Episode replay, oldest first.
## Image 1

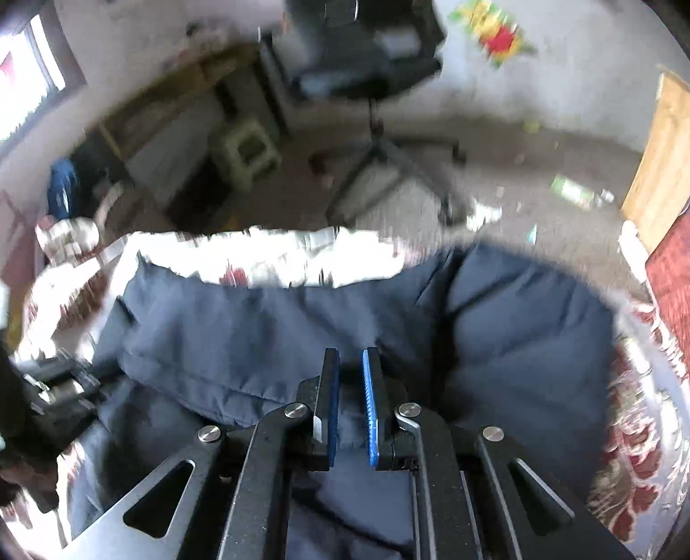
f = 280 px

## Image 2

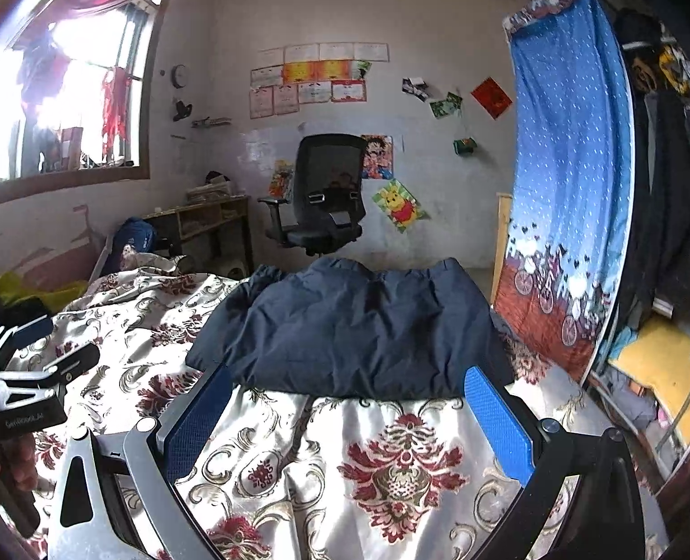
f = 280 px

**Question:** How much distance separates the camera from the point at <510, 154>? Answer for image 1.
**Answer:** approximately 39.4 inches

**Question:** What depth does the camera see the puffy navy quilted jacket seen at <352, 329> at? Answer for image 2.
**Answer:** approximately 16.2 inches

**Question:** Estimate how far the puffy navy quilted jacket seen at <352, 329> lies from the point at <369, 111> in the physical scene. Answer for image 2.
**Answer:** approximately 82.8 inches

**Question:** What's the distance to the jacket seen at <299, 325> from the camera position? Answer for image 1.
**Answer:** approximately 6.6 inches

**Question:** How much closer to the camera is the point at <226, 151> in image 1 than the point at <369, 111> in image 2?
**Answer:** 31.7 inches

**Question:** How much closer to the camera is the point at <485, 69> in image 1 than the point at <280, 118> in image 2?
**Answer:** 37.7 inches

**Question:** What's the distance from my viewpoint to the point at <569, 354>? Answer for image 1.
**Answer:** approximately 4.8 inches

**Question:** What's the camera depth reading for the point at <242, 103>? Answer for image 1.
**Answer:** approximately 55.2 inches

